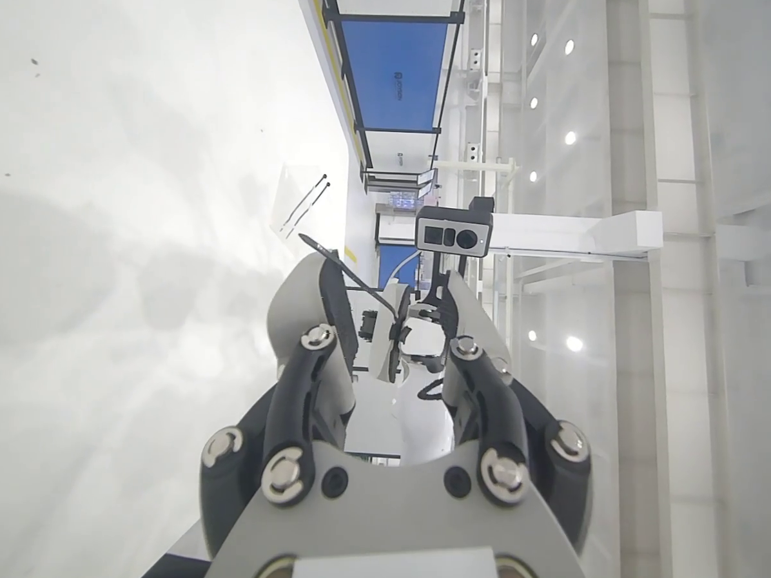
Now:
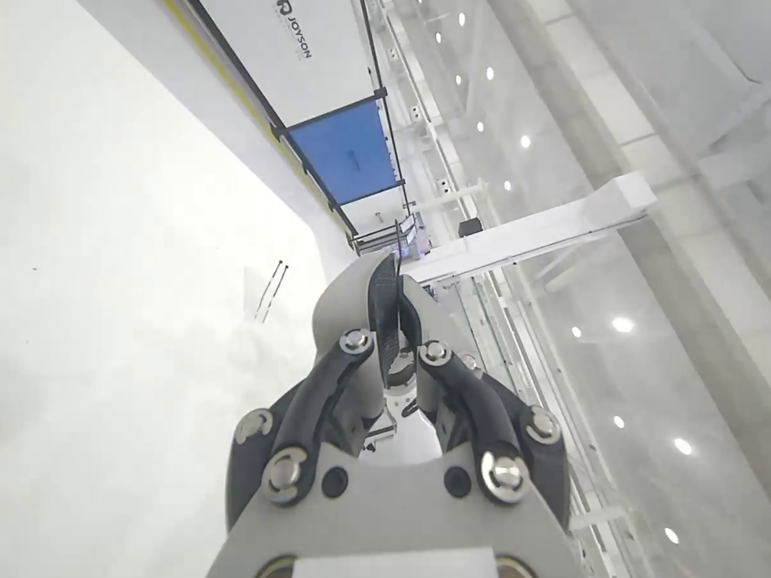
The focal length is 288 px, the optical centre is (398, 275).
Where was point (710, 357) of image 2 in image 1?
[636, 398]
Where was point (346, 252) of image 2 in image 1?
[357, 183]
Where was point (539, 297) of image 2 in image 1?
[515, 294]
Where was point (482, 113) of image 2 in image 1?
[542, 89]
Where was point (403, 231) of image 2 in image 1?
[419, 183]
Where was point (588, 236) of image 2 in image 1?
[585, 256]
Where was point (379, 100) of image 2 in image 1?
[452, 26]
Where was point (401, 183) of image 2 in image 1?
[436, 131]
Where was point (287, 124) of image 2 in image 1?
[342, 10]
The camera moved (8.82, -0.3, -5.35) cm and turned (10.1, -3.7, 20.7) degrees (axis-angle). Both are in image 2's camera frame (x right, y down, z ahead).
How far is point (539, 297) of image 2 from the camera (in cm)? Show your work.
In image 1: (515, 294)
Lens distortion: small
With the camera's turn undone = (515, 294) rotated by (-10.1, 3.7, -20.7) degrees = (547, 298)
Parallax in x = 547 − 539 = 8 px, too small to triangulate
Depth by eye ≈ 543.4 cm
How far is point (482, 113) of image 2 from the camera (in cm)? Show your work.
In image 1: (542, 89)
Lens distortion: small
With the camera's turn undone = (542, 89) rotated by (-10.1, 3.7, -20.7) degrees = (488, 112)
Parallax in x = 488 − 482 = 6 px, too small to triangulate
Depth by eye ≈ 543.3 cm
